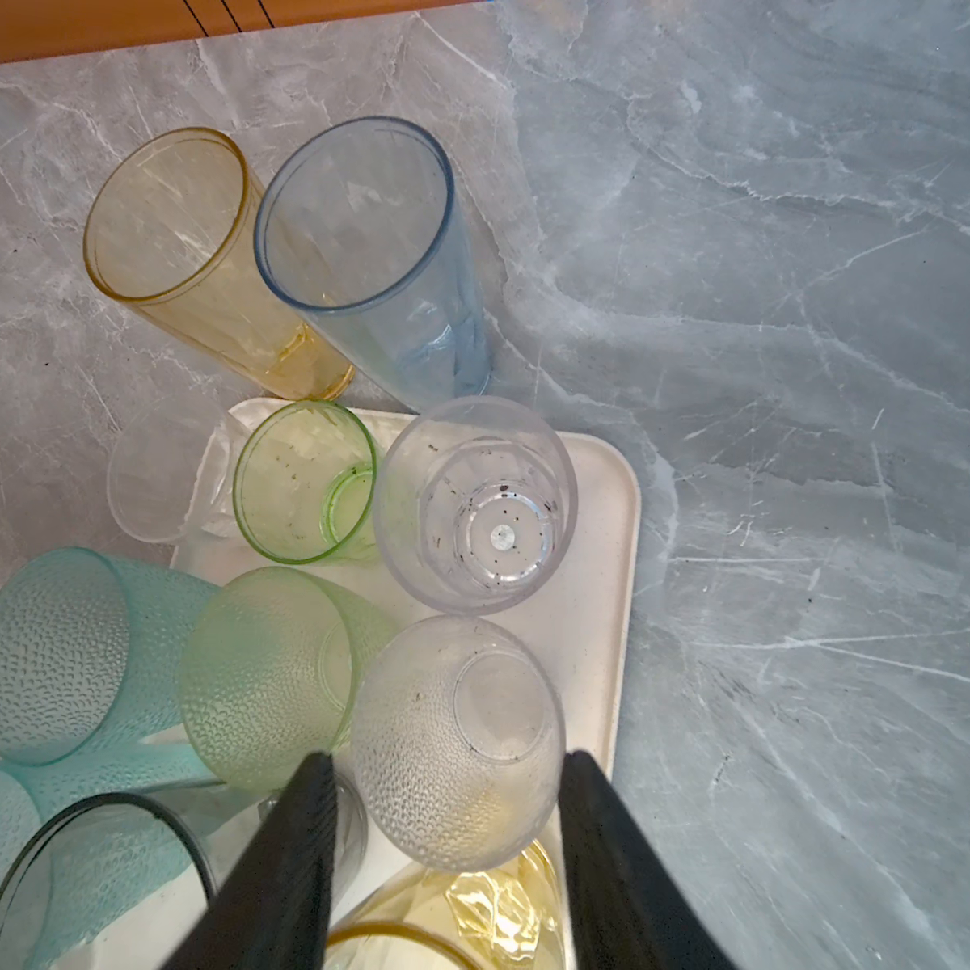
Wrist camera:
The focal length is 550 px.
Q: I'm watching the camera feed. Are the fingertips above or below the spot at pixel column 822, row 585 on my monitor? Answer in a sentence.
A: In the photo, the fingertips are below the spot at pixel column 822, row 585.
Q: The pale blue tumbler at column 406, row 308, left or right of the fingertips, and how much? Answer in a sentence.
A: The off-center distance of the pale blue tumbler at column 406, row 308 from the gripper centerline is 16 millimeters left.
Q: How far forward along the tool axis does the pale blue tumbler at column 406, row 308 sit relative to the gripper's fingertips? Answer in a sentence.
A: Only counting the approach direction, the pale blue tumbler at column 406, row 308 is forward of the fingertip plane by 150 millimeters.
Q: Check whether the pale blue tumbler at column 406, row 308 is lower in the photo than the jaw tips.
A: No.
